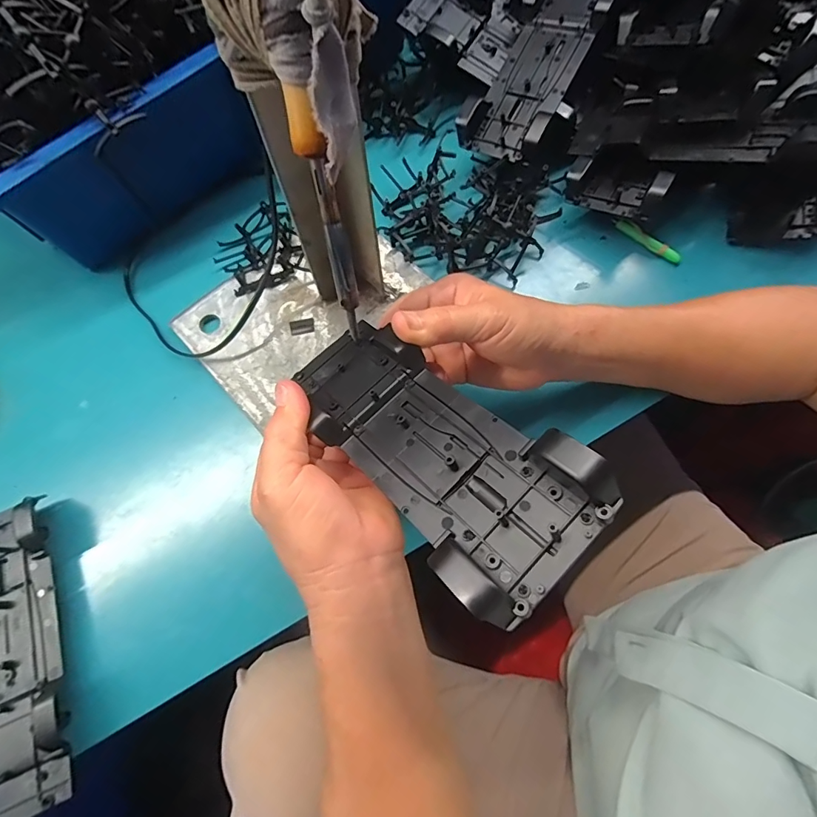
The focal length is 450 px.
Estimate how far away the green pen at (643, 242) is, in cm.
40.1
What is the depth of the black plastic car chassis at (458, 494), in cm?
23.1
